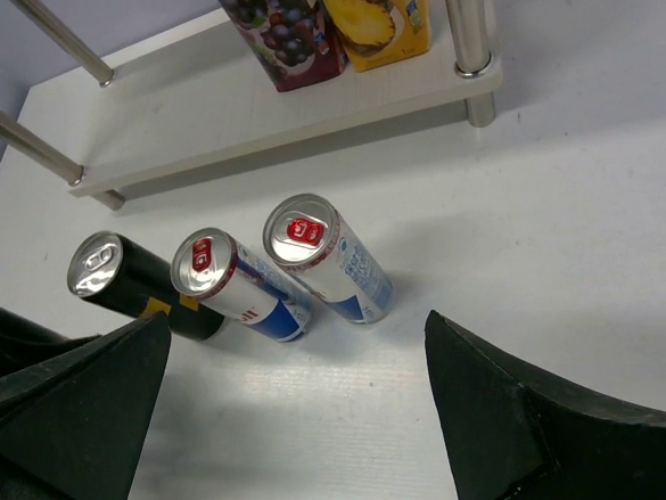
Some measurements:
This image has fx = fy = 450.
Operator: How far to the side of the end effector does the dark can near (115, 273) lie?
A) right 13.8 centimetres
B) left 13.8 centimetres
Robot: B
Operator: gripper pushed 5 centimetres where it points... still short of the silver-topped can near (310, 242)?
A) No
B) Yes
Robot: B
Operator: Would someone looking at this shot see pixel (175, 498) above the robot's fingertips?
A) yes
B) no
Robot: B
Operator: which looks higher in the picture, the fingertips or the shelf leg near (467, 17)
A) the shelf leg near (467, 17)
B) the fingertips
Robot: A
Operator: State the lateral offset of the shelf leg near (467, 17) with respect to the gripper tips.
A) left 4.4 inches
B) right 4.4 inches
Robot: B
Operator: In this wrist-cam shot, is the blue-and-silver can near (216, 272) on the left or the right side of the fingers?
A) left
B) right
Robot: A
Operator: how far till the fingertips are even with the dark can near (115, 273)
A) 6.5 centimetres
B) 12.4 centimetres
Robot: B
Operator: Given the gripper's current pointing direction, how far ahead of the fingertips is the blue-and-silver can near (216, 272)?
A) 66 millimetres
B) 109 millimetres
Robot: B
